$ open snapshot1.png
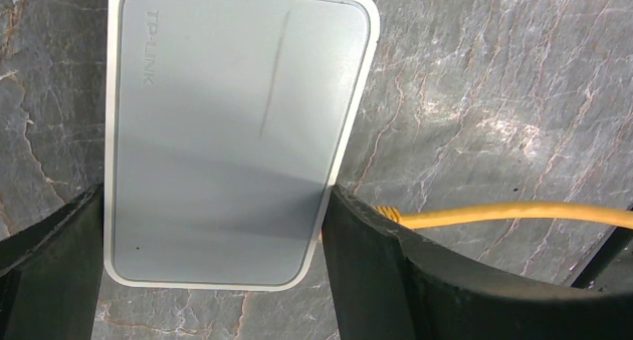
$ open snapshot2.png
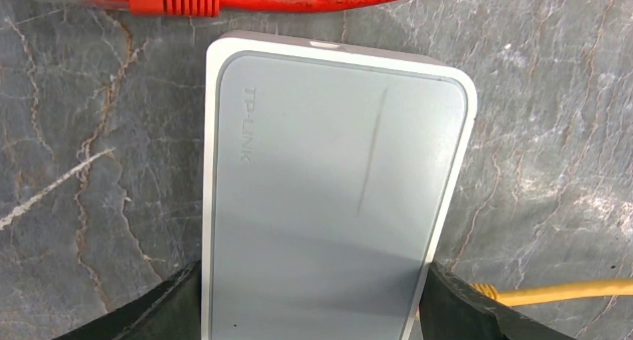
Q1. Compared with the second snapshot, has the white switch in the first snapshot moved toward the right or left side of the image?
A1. left

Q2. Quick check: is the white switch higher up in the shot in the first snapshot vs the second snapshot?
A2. yes

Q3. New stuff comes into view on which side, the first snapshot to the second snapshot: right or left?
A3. left

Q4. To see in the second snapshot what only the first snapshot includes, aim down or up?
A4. down

